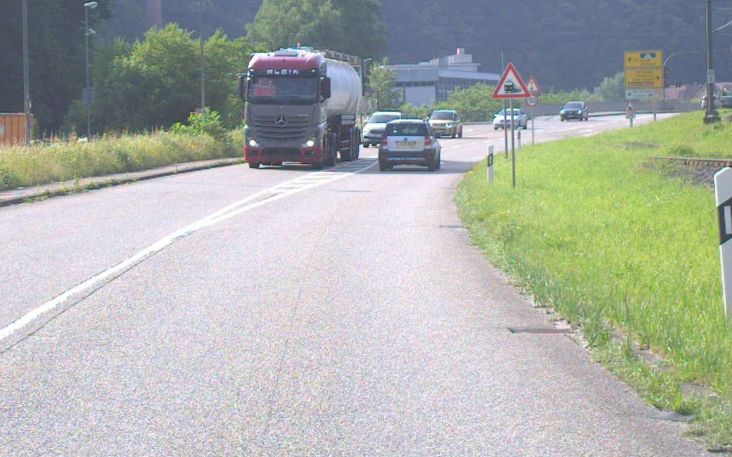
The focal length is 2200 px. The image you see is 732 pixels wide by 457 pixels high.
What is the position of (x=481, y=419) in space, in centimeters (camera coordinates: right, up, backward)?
(60, -99, -1155)

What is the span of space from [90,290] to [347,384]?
741cm

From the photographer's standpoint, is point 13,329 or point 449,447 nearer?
point 449,447

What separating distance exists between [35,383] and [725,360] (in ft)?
13.2

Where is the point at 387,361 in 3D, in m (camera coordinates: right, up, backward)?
(0.14, -0.86, -14.45)

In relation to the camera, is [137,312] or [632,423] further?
[137,312]

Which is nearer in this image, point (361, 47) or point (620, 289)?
point (620, 289)

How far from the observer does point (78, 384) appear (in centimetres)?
1307

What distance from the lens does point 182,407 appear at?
1200 centimetres

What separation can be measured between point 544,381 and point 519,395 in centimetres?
76

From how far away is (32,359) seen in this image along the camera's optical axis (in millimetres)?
14288

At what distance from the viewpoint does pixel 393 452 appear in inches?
413

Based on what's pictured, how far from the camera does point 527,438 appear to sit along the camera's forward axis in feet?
35.8

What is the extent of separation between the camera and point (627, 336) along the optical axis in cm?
1535

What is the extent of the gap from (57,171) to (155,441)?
4065 cm

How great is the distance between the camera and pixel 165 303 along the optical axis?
18793 mm

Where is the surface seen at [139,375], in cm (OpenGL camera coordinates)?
(-140, -90, -1362)

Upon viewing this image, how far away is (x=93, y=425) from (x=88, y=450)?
36.4 inches

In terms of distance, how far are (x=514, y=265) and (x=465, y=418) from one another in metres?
12.5

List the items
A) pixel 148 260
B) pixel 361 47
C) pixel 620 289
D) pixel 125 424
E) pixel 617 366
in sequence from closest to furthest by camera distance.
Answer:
pixel 125 424 → pixel 617 366 → pixel 620 289 → pixel 148 260 → pixel 361 47

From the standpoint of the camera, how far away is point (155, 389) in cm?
1282

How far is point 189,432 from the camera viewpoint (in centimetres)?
1107

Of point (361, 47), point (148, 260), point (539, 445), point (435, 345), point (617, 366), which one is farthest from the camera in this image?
point (361, 47)
